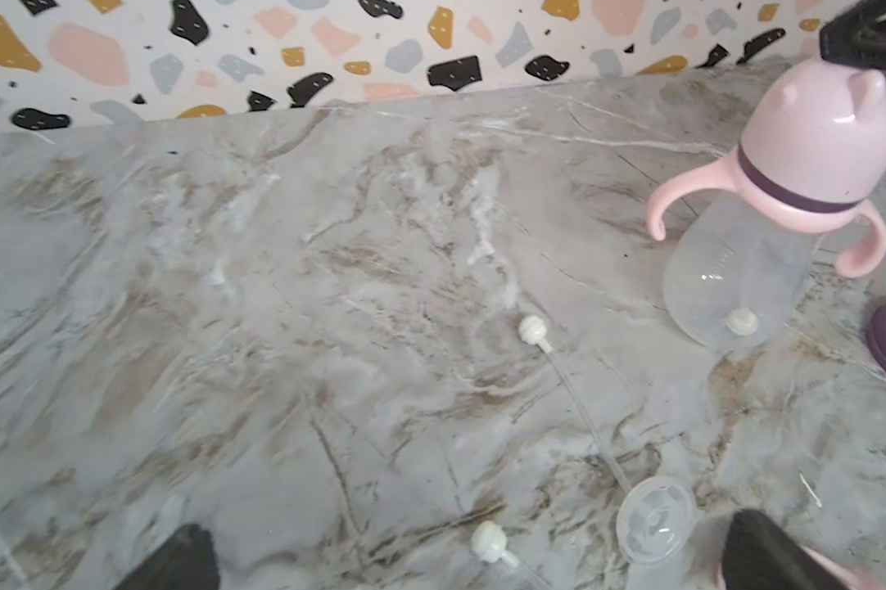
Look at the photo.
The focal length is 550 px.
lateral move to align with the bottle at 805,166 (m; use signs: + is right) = 0.165
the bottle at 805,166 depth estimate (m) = 0.262
